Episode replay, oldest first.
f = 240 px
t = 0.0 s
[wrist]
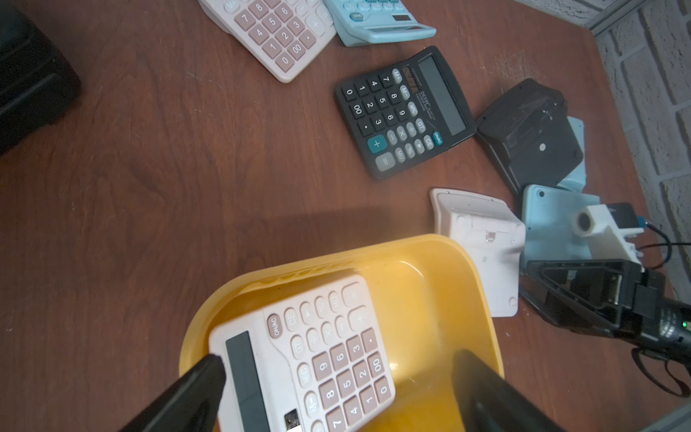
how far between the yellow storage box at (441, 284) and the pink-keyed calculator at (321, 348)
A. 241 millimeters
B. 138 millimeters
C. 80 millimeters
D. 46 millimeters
B
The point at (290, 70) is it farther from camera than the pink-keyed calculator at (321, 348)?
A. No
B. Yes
B
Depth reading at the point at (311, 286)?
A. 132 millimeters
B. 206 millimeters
B
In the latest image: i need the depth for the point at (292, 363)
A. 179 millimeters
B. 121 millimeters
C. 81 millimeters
A
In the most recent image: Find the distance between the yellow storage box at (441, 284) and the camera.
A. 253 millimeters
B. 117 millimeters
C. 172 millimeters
A
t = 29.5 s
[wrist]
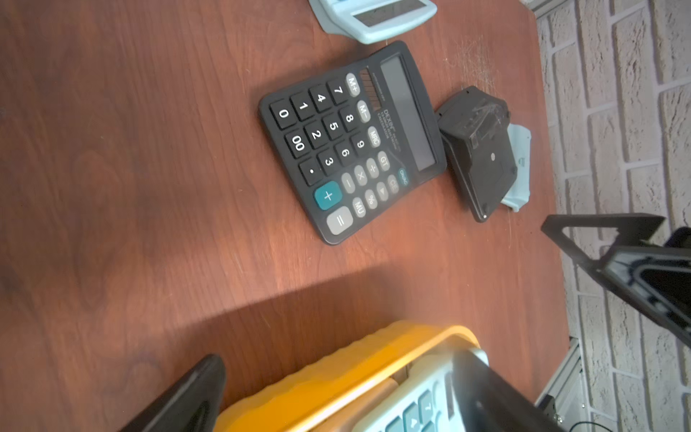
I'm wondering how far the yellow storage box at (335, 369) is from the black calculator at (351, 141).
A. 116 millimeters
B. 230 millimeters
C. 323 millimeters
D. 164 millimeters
D
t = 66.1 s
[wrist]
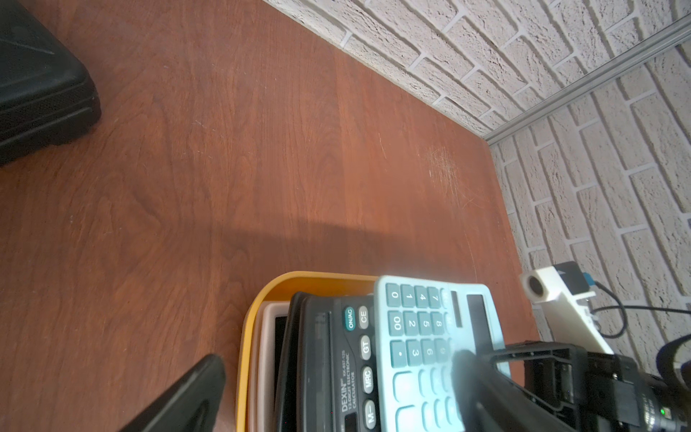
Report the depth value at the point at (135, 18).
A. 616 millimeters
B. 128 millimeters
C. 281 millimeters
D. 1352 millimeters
C
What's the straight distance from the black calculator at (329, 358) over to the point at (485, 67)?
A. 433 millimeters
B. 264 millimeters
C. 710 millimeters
C
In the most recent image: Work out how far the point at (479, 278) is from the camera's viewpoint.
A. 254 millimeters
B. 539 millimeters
B
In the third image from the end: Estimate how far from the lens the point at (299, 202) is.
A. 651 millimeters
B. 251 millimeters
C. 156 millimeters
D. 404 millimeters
B
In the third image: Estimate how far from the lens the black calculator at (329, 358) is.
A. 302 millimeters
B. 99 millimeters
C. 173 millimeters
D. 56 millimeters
C
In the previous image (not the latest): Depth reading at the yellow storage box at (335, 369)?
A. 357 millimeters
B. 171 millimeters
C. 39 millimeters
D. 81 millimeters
B
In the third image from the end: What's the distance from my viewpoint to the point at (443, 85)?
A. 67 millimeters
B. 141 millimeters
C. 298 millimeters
C
